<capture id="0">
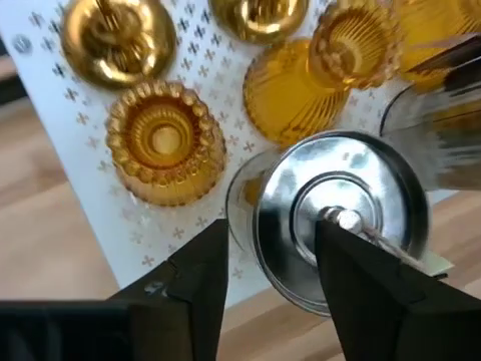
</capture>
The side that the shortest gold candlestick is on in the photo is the left.
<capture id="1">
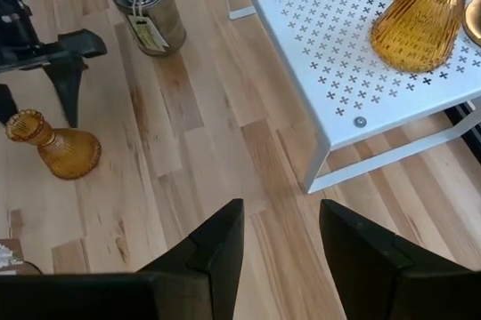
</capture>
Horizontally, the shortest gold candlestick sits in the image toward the left.
